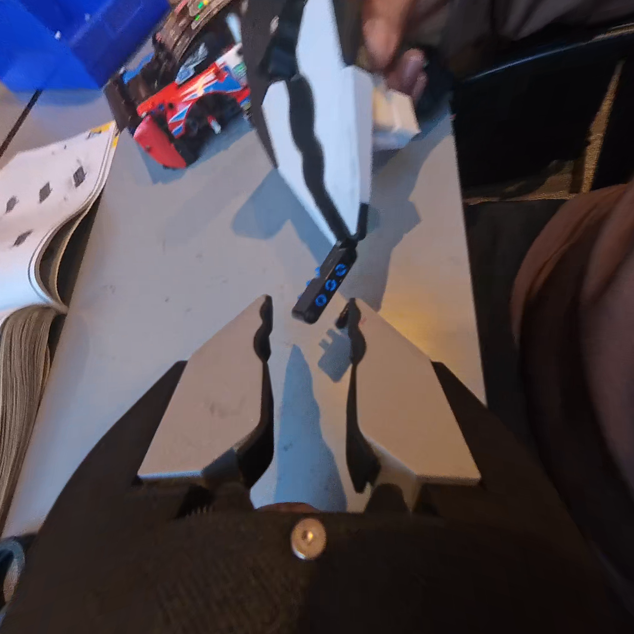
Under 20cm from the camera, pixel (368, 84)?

yes

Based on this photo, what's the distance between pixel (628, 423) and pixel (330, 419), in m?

Around 0.135m, point to point.

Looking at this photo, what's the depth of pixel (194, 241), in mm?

About 249mm from the camera.

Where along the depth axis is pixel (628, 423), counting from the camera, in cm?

Looks like 13.5cm.

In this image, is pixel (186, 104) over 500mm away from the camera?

no

